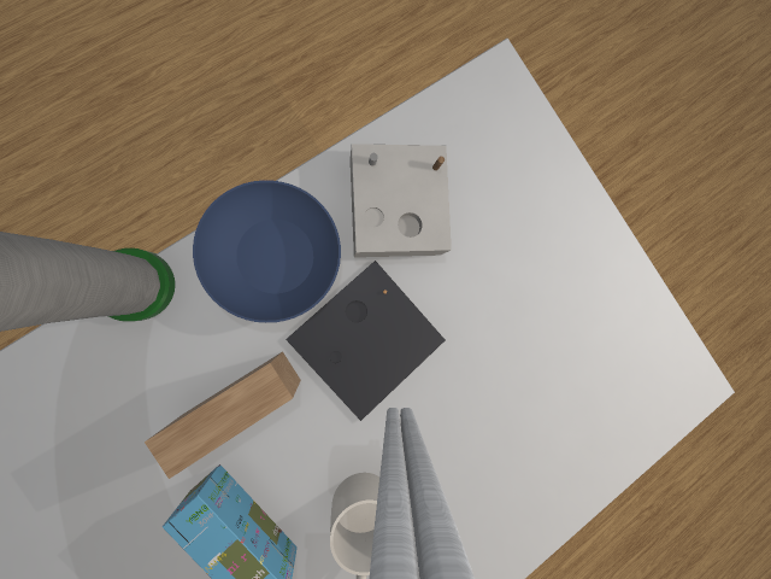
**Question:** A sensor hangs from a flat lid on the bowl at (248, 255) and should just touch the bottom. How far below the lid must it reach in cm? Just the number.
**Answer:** 4.8

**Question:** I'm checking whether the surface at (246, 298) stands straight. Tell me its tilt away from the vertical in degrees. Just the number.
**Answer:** 45

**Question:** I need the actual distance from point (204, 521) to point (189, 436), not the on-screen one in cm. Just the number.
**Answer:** 9.8

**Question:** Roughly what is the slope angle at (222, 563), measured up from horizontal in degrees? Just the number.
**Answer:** 0

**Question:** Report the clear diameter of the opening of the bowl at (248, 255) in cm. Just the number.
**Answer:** 16.4

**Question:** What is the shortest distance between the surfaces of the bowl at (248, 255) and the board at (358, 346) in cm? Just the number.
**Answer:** 2.4

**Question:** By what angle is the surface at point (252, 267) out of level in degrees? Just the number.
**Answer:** 0

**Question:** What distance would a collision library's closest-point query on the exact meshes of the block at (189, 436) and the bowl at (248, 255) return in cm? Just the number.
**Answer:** 4.1

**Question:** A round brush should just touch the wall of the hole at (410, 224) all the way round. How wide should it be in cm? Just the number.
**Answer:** 3.2

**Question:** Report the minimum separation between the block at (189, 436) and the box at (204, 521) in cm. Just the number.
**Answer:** 3.4

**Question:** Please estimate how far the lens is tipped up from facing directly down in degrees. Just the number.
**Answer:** 8

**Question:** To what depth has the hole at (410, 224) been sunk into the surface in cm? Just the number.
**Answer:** 1.5

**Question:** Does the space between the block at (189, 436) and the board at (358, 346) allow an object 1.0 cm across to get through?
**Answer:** Yes

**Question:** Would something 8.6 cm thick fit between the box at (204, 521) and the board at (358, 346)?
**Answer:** Yes

